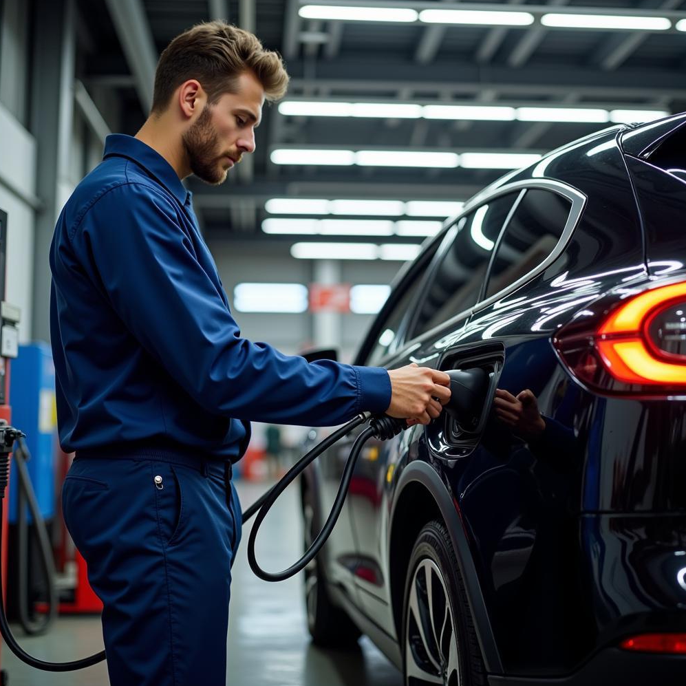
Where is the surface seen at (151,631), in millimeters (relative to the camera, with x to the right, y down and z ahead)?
(-342, 514, 1545)

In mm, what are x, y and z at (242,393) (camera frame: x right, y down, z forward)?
(-183, 93, 1582)

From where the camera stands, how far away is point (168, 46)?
1.86 metres

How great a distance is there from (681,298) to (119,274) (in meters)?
0.98

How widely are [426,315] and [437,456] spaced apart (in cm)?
102

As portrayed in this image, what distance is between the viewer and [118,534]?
1.56 meters

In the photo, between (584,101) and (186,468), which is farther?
(584,101)

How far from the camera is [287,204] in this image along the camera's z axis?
15216 millimetres

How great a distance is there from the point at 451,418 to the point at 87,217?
90 centimetres

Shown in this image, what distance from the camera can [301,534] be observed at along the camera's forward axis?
874cm

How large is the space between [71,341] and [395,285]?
1.88 m

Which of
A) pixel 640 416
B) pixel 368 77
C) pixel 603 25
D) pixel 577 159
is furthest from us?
pixel 368 77

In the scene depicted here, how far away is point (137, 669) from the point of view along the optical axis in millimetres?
1543

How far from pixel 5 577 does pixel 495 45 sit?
8.24 metres

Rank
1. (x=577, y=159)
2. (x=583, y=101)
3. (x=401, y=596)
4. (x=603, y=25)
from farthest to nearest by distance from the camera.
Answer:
(x=583, y=101)
(x=603, y=25)
(x=401, y=596)
(x=577, y=159)

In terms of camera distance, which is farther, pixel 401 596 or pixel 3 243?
pixel 3 243

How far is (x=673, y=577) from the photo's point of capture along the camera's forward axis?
1.36 metres

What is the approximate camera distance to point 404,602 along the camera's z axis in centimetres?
224

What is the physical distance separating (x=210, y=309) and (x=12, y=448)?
136 centimetres

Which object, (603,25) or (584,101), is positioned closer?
(603,25)

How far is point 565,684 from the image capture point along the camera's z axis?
4.82 feet

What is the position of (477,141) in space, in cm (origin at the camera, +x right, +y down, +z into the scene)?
(230, -343, 1476)

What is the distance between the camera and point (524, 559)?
1.54 m
